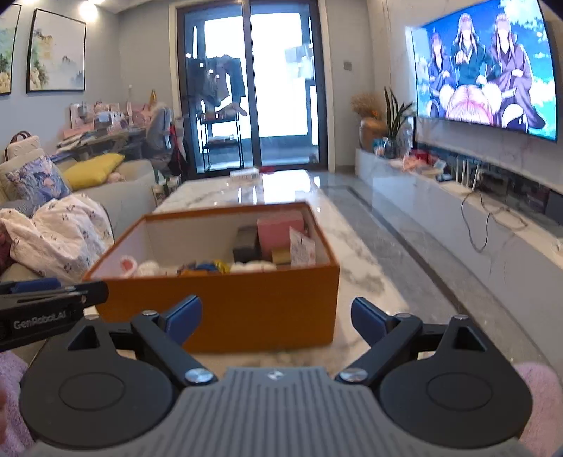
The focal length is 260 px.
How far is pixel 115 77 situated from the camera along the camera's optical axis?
2.167 metres

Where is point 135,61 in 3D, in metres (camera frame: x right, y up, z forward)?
(-1.673, 2.059, 2.235)

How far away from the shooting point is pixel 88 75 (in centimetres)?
169.8

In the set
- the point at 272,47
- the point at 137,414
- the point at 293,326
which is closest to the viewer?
the point at 137,414

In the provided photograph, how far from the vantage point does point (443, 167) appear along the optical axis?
4.699ft

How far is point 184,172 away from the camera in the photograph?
7.071 feet

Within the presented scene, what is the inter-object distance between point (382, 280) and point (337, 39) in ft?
9.638

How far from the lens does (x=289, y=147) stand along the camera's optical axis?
119.85 inches

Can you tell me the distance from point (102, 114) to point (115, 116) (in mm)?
199

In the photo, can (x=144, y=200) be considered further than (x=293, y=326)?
Yes

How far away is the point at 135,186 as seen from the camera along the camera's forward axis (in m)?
1.429

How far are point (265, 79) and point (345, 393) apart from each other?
10.507 feet

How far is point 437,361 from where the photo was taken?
0.056 m

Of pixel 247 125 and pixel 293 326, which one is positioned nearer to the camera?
pixel 293 326

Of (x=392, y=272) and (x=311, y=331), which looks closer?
(x=311, y=331)

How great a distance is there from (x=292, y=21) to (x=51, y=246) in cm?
320.0

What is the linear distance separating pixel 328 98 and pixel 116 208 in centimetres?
241.2

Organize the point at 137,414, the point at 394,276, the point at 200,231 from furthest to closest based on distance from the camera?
the point at 394,276, the point at 200,231, the point at 137,414

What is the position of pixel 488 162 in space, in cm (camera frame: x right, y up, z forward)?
(113.1, 40.1, 104.2)

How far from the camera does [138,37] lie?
2.102 m

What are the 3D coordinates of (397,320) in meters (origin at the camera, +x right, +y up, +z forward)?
(0.045, -0.031, 0.089)

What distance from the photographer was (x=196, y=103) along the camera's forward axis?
272.9 cm

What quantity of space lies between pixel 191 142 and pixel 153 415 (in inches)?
124.61
